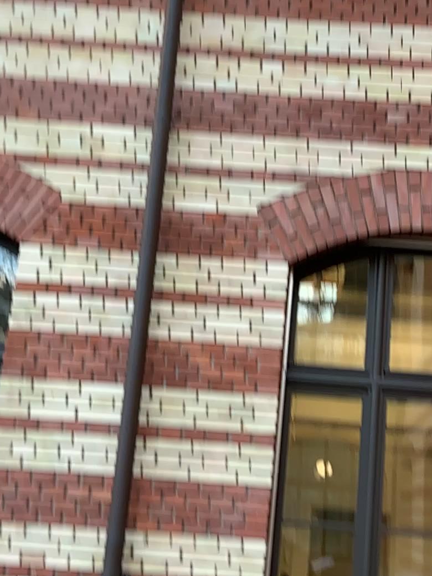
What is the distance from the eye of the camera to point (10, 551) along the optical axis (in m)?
4.76

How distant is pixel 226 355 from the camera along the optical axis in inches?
193

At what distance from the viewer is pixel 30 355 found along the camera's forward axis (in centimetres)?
502

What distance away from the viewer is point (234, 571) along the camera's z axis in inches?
182

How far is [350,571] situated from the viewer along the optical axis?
15.8ft

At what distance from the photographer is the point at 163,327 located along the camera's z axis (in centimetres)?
499

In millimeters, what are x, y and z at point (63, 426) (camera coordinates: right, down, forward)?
(-831, 764, 4893)

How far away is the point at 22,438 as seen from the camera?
193 inches

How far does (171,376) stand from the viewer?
4.91 metres

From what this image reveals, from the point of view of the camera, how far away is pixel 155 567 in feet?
15.3
